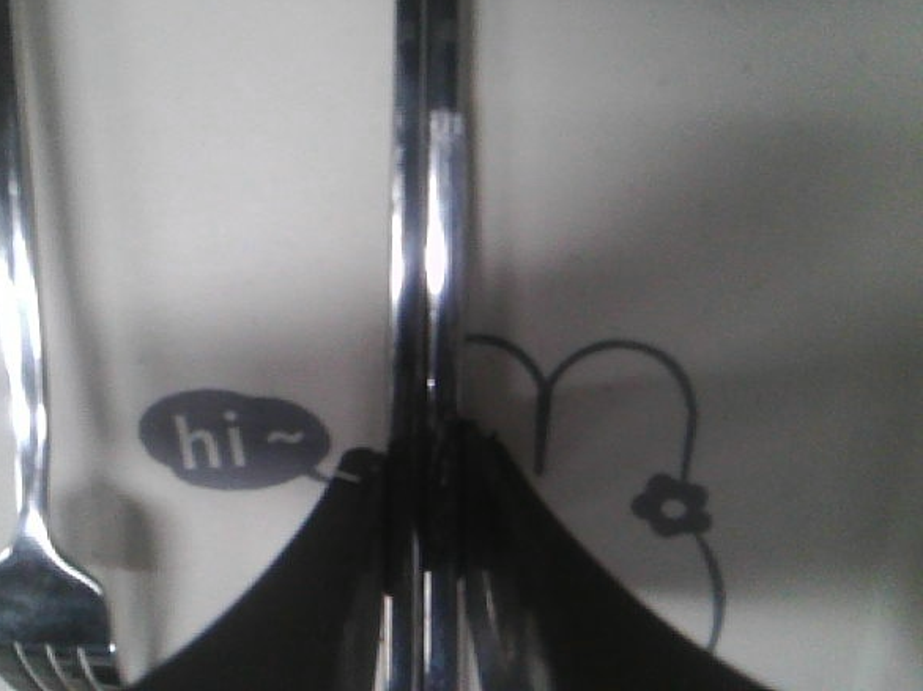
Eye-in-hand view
Operator: Could you work out how far sideways the hand has to go to line up with the fork at pixel 2,251?
Robot: Left: 2.6 inches.
Operator: in the cam frame, jaws up or down toward the chopsticks at pixel 427,172
Robot: Up.
